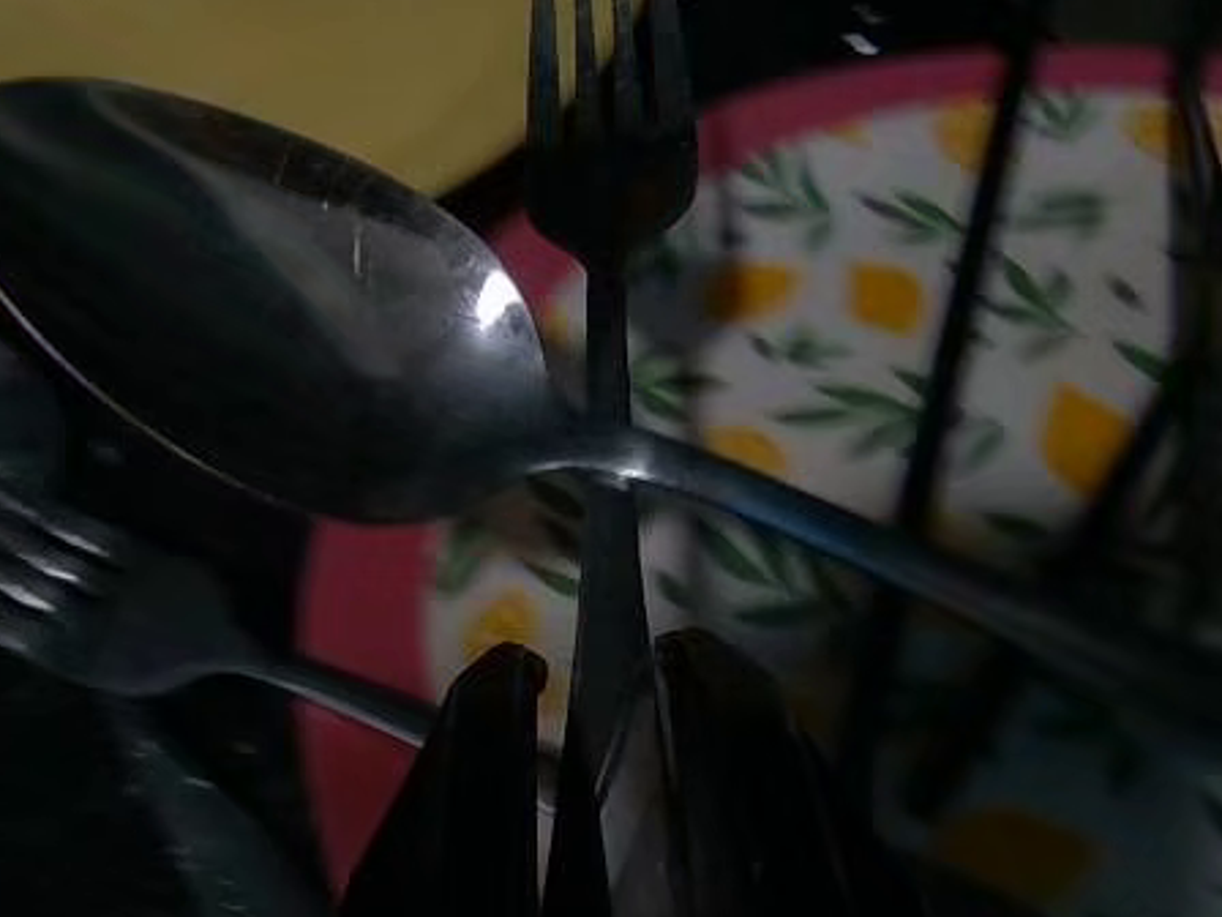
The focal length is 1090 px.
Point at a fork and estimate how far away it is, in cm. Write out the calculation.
Location: (107, 612)
Edges: (107, 691), (166, 555)
Apparent size = √((166 − 107)² + (691 − 555)²) = 148 px
Physical size ≈ 2.3 cm
Depth = focal length × physical size ÷ apparent size = 1090 × 2.3 ÷ 148 = 16.9 cm
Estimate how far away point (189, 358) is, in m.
0.13
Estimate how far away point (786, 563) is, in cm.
15.9
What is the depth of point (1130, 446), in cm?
16.2
